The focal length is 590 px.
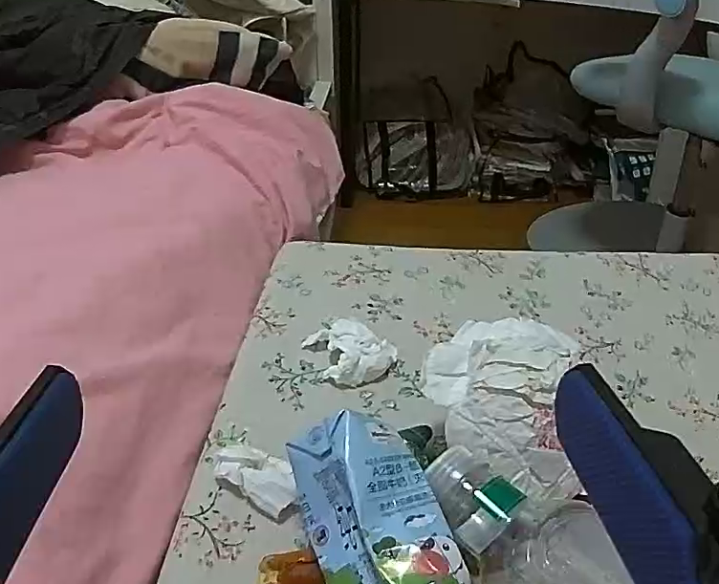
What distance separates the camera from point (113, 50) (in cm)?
70.2

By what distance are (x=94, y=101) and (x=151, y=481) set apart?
0.531 m

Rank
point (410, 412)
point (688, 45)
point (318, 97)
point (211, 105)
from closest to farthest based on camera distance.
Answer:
1. point (410, 412)
2. point (211, 105)
3. point (318, 97)
4. point (688, 45)

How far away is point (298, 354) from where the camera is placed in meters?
0.434

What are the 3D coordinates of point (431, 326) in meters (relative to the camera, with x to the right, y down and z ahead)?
(0.058, 0.028, 0.470)

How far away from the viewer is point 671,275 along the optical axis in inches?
20.65

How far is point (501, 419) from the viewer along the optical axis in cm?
30.0

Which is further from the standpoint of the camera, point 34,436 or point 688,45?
point 688,45

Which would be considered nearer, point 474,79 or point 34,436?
point 34,436

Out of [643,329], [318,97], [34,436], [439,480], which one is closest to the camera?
[34,436]

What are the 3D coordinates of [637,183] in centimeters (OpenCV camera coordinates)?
(77.1, -27.6, 148.0)

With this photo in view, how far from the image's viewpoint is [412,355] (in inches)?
17.41

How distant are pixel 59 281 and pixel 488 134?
1.391 metres

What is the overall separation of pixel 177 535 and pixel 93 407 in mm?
90

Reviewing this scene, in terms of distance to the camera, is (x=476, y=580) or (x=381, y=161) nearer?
(x=476, y=580)

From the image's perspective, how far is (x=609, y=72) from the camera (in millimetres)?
772

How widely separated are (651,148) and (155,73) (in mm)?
1322

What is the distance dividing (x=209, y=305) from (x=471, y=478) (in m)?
0.265

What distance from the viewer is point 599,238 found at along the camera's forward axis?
3.528 ft

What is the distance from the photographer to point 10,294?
0.367 m

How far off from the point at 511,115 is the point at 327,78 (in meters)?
0.657

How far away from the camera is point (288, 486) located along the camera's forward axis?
13.00 inches

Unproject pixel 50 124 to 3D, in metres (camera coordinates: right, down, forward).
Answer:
(-0.355, -0.184, 0.590)
